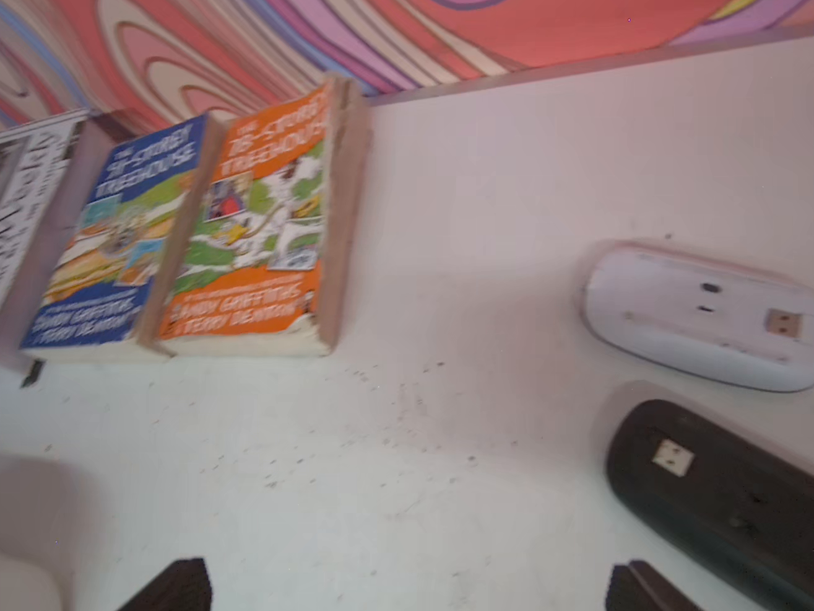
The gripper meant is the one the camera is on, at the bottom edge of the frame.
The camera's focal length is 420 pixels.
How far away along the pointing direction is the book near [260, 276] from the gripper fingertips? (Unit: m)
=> 0.210 meters
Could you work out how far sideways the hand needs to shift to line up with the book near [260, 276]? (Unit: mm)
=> Left 108 millimeters
